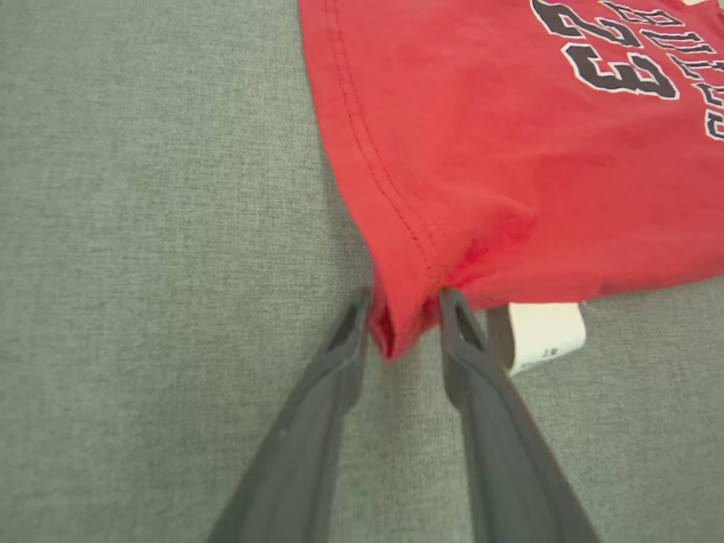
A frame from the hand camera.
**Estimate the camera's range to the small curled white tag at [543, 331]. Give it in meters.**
0.114 m

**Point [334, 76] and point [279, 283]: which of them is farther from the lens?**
point [334, 76]

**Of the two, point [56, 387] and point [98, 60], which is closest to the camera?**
point [56, 387]

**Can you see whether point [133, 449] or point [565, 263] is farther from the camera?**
point [565, 263]

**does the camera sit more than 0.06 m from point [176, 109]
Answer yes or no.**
yes

